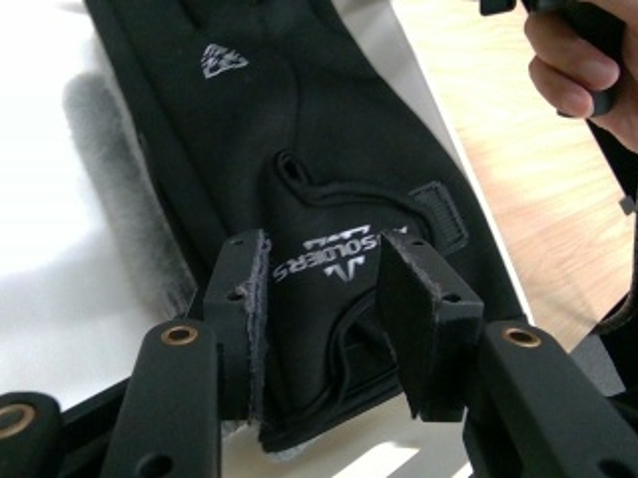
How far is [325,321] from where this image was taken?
0.439 ft

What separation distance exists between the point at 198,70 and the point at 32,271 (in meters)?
0.103

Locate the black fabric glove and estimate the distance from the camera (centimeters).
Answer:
(341, 198), 14.1 centimeters

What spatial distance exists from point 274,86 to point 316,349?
8.7 centimetres

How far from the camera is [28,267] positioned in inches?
6.32

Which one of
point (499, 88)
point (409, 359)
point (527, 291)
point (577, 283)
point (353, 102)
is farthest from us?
point (499, 88)

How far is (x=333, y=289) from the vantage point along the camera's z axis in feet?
0.442

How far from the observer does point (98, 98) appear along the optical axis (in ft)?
0.655

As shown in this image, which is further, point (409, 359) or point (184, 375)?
point (409, 359)

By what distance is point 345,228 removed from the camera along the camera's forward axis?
140 mm

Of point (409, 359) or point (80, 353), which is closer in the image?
point (409, 359)

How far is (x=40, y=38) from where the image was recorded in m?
0.194

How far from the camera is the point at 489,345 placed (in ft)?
0.228

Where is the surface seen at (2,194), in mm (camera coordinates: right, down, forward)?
(-127, -18, 163)

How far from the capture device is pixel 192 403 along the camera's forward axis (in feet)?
0.173

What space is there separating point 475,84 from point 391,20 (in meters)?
0.296

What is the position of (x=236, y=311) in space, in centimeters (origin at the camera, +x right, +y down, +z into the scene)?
(-1.4, 1.2, 7.3)

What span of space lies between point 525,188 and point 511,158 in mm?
34
